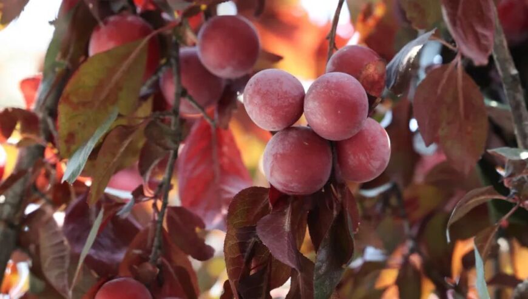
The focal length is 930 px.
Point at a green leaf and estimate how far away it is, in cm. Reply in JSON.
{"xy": [100, 93], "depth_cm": 44.2}
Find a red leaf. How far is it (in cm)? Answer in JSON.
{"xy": [453, 115], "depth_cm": 45.1}
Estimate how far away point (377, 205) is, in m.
0.61
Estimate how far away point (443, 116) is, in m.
0.45
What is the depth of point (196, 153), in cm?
54.6
